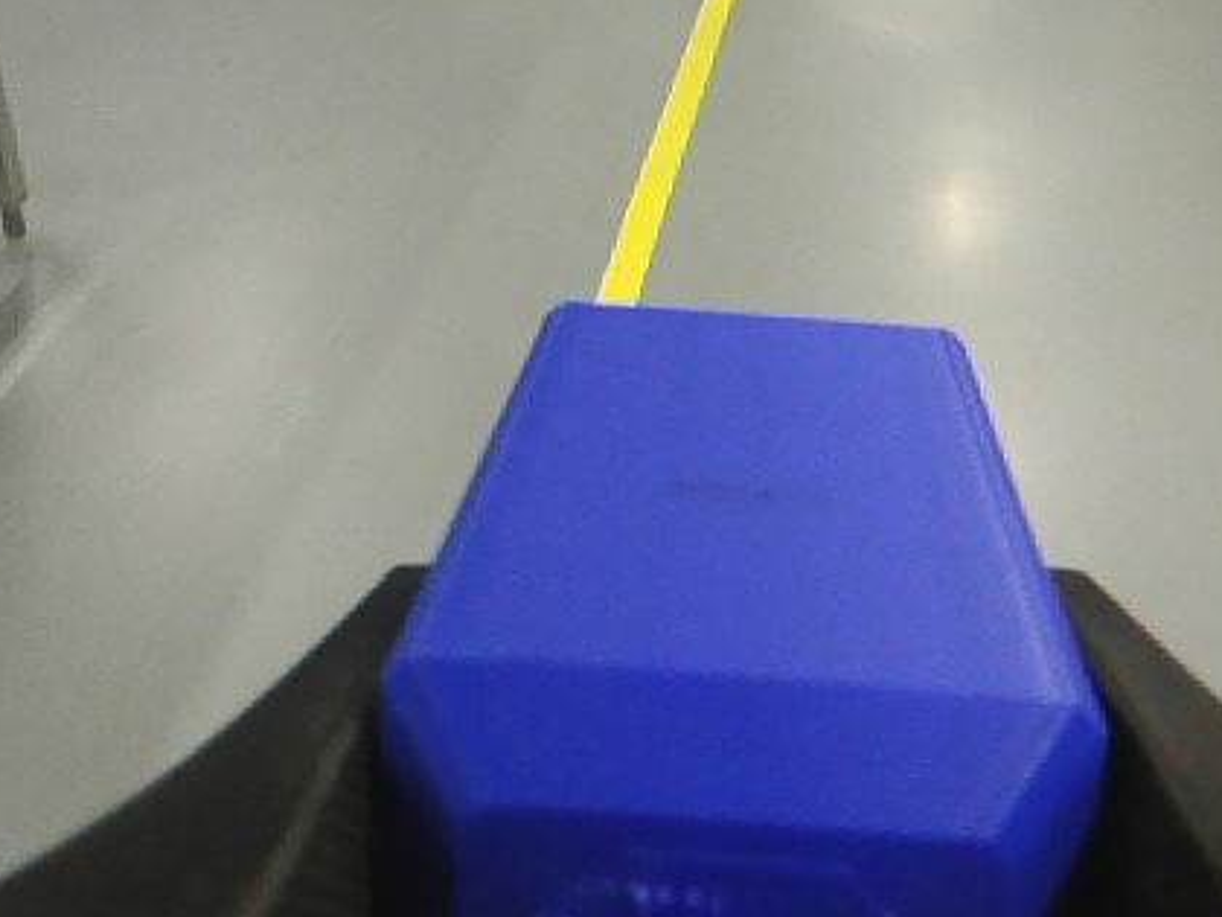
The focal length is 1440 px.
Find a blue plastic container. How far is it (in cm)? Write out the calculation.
Pixel: (740, 624)
Endpoints: (382, 681), (1092, 681)
Span in pixels = 1092 - 382 = 710 px
True span ≈ 4.7 cm
Depth = focal length · true span / span in pixels = 1440 · 4.7 / 710 = 9.5 cm
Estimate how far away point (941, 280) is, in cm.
203.6
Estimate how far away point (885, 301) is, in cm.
197.5
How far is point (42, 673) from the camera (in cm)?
135.5
